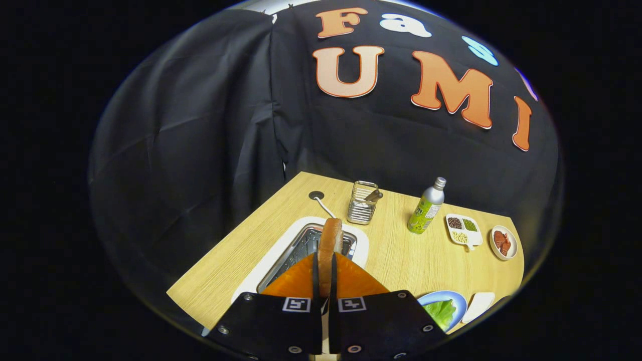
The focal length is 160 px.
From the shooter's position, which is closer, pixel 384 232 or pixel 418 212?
pixel 418 212

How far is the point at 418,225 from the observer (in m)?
0.414

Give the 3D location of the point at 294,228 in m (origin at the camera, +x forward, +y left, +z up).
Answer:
(0.232, 0.046, -0.069)

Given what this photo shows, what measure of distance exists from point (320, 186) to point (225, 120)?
53.5cm

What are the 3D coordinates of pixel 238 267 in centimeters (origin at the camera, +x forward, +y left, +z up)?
(30.5, 20.6, -21.9)

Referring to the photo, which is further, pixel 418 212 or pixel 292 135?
pixel 292 135

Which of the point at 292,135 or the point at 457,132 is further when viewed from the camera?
the point at 292,135

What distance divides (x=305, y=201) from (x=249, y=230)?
223 mm

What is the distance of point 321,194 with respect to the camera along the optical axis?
23.58 inches

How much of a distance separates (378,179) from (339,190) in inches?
9.68

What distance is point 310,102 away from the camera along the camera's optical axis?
0.730 meters

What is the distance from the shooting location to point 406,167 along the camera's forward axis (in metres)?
0.657

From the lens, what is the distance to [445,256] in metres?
0.338

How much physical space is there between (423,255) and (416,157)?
45.5 centimetres

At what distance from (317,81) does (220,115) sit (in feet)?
1.560

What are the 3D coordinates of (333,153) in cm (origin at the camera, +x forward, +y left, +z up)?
(82.9, -4.3, 20.2)

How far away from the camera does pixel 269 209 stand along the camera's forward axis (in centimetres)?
51.8

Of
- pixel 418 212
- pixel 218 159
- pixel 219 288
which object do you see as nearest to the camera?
pixel 219 288

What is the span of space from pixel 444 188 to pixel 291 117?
2.875 feet

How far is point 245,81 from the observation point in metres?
0.546

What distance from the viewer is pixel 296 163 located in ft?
3.279

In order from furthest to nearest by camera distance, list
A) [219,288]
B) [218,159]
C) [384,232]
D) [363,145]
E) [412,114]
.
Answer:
[363,145] > [218,159] > [412,114] > [384,232] > [219,288]

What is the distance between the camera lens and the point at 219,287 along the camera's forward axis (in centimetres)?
24.1
